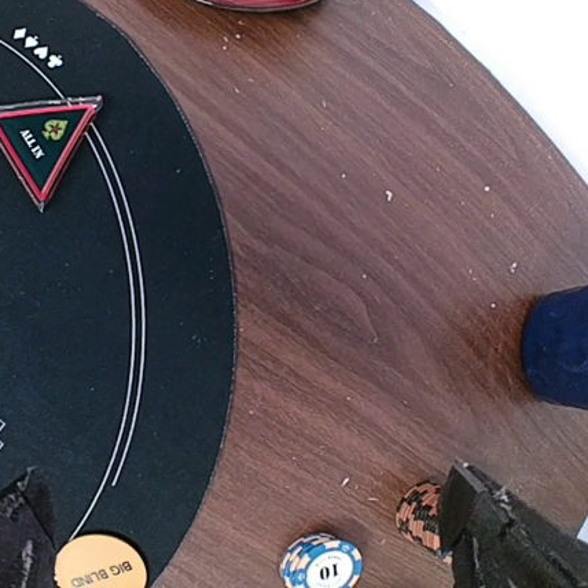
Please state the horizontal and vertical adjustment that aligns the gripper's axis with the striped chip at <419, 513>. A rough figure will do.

right: 4 in, down: 5 in

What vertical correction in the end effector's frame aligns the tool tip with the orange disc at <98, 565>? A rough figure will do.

down: 5 in

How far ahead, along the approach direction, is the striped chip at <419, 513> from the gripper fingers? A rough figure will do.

roughly 3 in

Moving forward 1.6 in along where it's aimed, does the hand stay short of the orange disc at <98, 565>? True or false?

true

